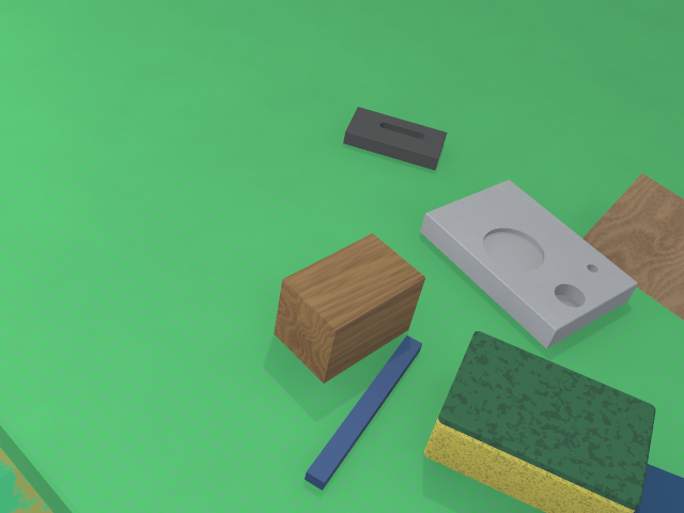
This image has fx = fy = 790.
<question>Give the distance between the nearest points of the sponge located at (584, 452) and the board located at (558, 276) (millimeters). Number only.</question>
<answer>43</answer>
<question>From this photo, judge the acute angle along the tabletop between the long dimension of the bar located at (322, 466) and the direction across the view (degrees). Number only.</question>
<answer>60</answer>
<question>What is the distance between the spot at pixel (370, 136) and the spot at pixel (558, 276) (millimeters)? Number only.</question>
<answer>172</answer>
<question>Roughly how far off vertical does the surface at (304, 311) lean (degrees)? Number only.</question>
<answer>0</answer>
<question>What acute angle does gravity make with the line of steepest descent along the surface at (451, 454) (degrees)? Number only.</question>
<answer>0</answer>
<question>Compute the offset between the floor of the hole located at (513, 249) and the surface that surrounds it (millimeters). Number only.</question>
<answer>3</answer>
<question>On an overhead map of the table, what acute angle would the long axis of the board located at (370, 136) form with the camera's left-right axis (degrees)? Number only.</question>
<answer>15</answer>
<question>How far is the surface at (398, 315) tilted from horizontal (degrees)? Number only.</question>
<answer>90</answer>
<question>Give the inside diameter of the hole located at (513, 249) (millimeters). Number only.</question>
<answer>40</answer>
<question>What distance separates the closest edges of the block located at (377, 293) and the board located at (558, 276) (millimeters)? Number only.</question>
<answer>63</answer>
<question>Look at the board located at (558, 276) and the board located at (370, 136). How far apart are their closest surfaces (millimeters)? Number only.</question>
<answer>45</answer>
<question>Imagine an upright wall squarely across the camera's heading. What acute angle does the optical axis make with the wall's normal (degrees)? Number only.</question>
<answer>43</answer>
